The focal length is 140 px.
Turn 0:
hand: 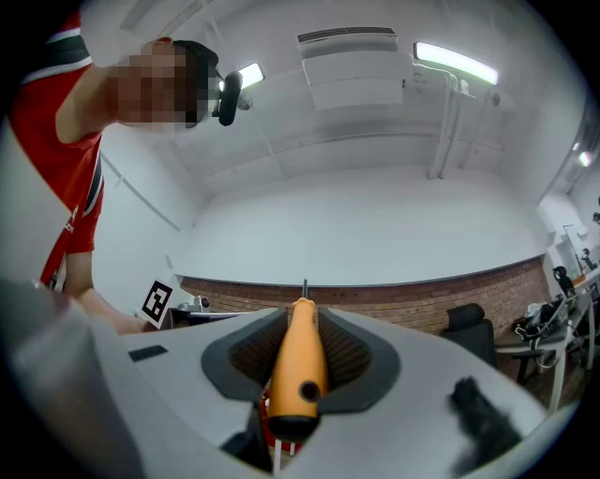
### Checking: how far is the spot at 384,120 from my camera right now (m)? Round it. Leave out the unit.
1.5

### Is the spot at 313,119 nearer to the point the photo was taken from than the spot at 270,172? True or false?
True

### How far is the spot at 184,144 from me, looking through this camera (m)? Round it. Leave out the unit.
1.8

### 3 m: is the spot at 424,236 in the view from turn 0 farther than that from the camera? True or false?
False

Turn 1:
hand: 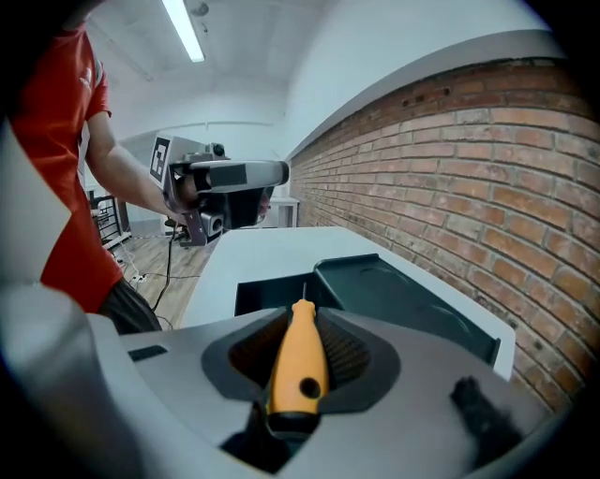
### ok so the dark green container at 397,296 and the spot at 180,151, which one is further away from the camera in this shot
dark green container at 397,296

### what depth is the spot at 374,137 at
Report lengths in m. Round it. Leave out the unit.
0.6

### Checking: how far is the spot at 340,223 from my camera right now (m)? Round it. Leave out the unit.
1.0

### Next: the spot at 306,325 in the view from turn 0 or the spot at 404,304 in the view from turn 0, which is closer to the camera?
spot at 306,325 in the view from turn 0

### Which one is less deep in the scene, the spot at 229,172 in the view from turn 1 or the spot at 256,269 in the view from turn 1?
spot at 229,172 in the view from turn 1

